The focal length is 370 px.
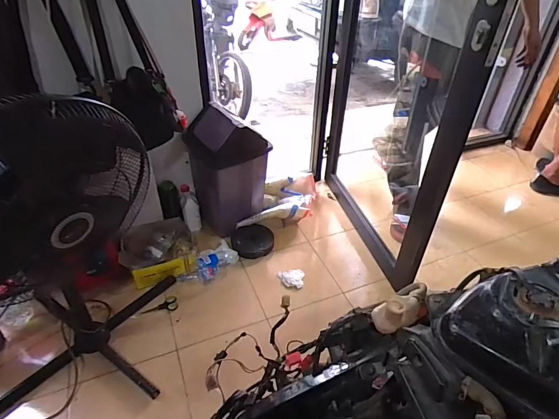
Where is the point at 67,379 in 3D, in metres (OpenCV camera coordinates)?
(-0.654, 0.524, 1.187)

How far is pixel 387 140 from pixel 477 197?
0.597 m

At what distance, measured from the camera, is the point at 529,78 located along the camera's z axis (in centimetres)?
234.8

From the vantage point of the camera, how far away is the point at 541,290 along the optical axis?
437 millimetres

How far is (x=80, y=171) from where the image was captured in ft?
2.911

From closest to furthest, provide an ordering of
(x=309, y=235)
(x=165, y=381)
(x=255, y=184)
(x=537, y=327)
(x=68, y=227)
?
1. (x=537, y=327)
2. (x=68, y=227)
3. (x=165, y=381)
4. (x=255, y=184)
5. (x=309, y=235)

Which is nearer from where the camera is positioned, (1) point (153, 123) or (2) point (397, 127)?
(1) point (153, 123)

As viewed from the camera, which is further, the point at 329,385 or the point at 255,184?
the point at 255,184

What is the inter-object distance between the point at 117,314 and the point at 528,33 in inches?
71.18

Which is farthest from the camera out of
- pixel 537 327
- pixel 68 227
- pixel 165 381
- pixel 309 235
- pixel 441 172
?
pixel 309 235

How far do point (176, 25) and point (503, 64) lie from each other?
217.4cm

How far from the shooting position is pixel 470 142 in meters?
2.490

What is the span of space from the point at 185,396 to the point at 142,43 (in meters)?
1.060

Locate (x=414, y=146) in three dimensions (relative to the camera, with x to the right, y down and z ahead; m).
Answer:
(0.746, -0.346, 2.012)

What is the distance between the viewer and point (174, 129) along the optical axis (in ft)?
4.082

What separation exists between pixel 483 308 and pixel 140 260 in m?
1.307

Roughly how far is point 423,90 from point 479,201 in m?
0.678

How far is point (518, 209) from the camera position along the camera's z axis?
1.896m

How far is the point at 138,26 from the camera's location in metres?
1.114

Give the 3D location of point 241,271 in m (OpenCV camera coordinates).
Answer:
(-0.150, 0.249, 1.506)

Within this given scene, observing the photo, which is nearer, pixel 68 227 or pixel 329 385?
pixel 329 385

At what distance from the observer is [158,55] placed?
1.213 metres

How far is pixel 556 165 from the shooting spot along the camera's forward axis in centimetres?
203.3
